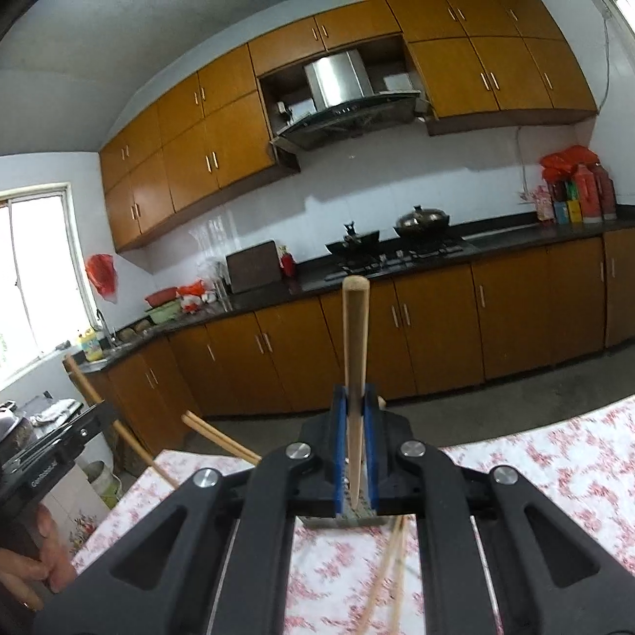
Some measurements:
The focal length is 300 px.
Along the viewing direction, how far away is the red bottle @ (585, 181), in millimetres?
1168mm
